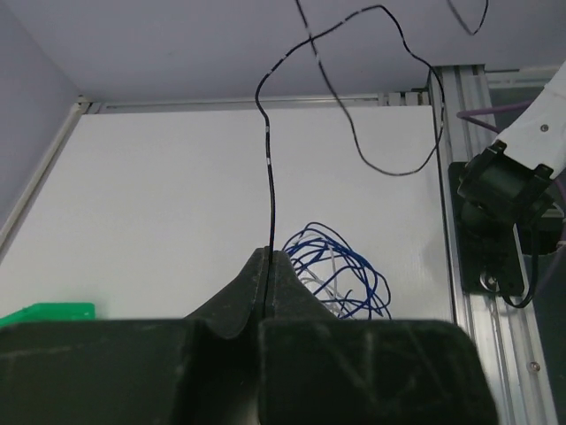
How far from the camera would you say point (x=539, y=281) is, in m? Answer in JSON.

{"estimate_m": 0.427}

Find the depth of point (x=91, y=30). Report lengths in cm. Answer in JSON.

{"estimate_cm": 63.1}

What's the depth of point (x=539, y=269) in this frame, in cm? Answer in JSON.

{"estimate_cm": 42.9}

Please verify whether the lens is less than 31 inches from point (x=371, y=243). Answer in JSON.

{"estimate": true}

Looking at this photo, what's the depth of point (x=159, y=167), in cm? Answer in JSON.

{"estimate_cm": 62.1}

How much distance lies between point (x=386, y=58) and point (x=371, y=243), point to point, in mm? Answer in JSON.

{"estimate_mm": 347}

